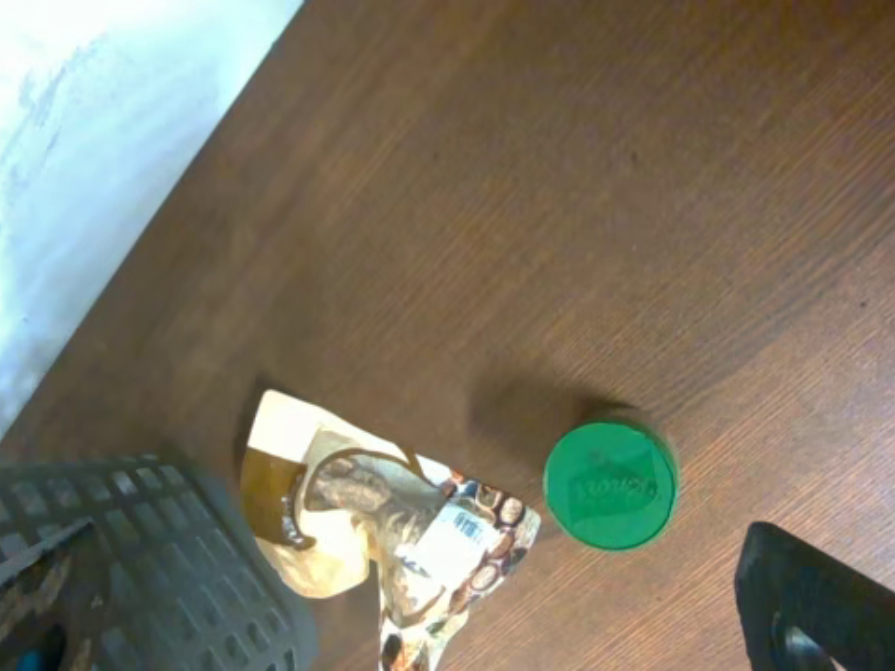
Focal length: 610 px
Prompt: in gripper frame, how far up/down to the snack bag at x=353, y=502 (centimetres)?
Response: 20.9 centimetres down.

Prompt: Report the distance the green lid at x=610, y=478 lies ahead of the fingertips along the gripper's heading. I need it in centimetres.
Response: 17.7 centimetres.

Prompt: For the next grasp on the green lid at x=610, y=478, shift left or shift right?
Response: Right.

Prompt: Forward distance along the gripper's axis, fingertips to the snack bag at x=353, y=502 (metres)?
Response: 0.260 metres.

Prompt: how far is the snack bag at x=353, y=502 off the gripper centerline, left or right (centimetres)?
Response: 5.4 centimetres left.

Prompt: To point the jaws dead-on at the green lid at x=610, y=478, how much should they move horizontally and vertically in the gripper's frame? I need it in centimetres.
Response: 9.1 centimetres right and 12.2 centimetres down.

